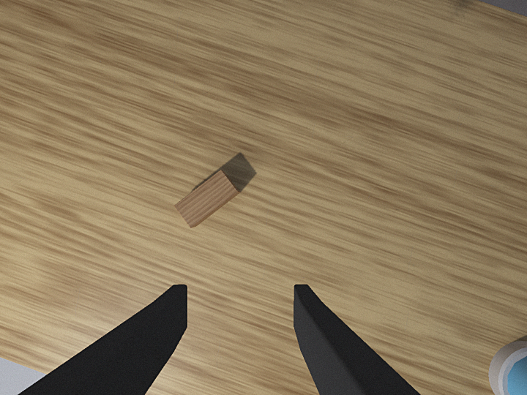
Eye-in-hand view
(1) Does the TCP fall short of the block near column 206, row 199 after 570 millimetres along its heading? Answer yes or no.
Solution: no
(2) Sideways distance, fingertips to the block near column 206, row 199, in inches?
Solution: left 2.2 inches
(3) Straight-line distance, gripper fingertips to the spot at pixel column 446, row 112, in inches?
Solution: 16.5 inches
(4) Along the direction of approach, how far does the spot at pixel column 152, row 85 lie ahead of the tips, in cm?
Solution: 29.5 centimetres
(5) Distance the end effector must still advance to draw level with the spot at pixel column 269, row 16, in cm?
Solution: 29.4 centimetres
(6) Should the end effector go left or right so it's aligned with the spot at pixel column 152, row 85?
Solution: left
